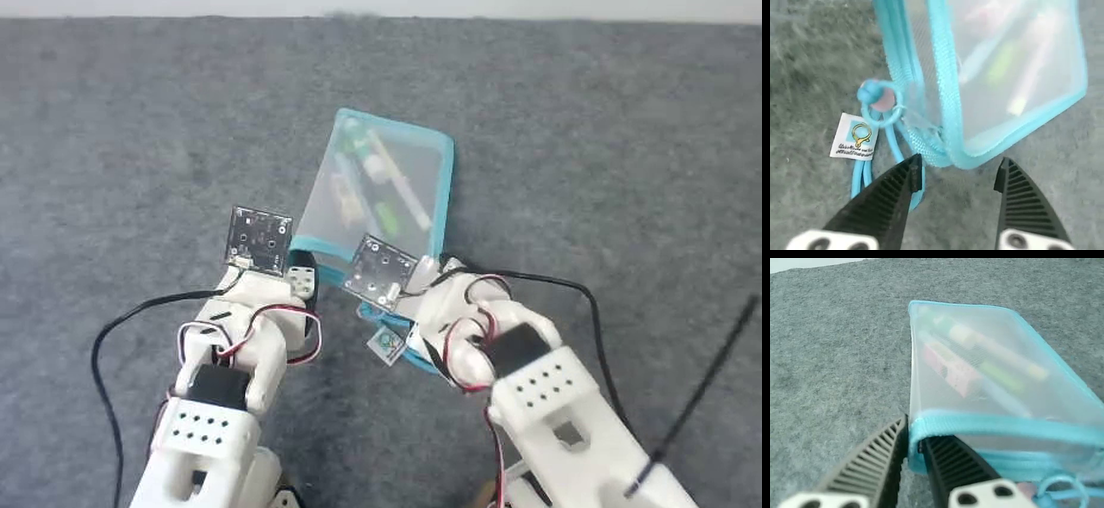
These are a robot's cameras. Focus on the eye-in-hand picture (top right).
the depth at the spot at [777, 80]?
15.0cm.

Work out how far the white tag at [857, 136] is from the camera's viewpoint.
16.4cm.

the spot at [829, 114] further than 40cm from cam
No.

